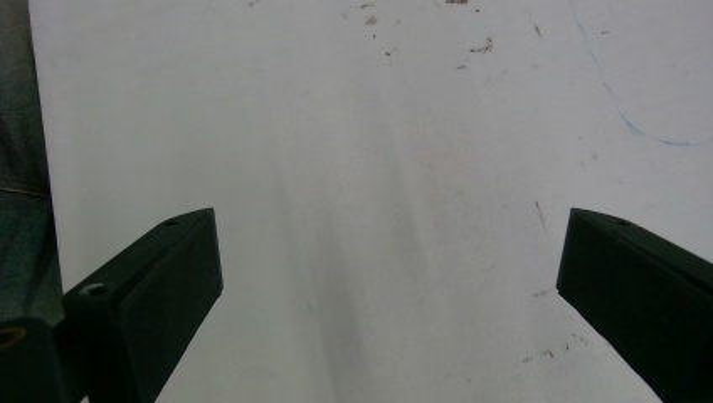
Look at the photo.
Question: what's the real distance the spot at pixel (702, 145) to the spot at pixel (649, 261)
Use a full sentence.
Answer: Going straight from the spot at pixel (702, 145) to the spot at pixel (649, 261) covers 18.4 centimeters.

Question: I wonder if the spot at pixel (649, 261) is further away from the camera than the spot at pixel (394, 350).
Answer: no

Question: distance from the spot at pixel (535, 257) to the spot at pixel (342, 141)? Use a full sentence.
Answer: Taking depth into account, the spot at pixel (535, 257) and the spot at pixel (342, 141) are 11.4 centimeters apart.

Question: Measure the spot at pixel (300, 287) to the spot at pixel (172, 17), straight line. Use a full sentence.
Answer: As the crow flies, the spot at pixel (300, 287) to the spot at pixel (172, 17) is 16.7 centimeters.

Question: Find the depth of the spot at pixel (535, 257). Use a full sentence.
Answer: The photo places the spot at pixel (535, 257) at a depth of 18.2 centimeters.

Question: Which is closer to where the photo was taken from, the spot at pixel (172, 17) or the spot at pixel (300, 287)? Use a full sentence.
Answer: In this photo, of the spot at pixel (172, 17) and the spot at pixel (300, 287), the one closer to the camera is the spot at pixel (300, 287).

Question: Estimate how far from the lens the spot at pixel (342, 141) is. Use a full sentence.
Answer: The scene depth at the spot at pixel (342, 141) is 19.2 centimeters.

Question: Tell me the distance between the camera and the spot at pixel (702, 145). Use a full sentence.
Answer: The spot at pixel (702, 145) has a depth from the camera of 19.5 centimeters.

